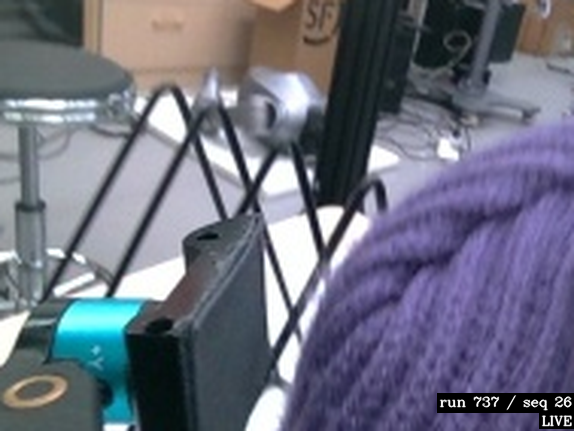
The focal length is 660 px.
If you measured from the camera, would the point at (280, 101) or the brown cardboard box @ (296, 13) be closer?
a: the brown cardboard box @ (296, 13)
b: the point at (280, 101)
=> b
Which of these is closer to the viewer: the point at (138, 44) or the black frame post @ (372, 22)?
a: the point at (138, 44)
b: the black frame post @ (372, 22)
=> b
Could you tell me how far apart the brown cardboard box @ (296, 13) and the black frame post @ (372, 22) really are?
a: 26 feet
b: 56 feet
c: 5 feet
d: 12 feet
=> c
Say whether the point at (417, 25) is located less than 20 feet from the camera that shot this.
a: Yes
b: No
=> a
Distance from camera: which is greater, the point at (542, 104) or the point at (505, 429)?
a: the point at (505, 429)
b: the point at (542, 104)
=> b
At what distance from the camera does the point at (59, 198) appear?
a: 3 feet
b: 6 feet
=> b
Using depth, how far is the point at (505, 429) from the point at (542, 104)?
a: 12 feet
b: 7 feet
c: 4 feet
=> a
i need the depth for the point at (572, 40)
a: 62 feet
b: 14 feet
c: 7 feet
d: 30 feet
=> b
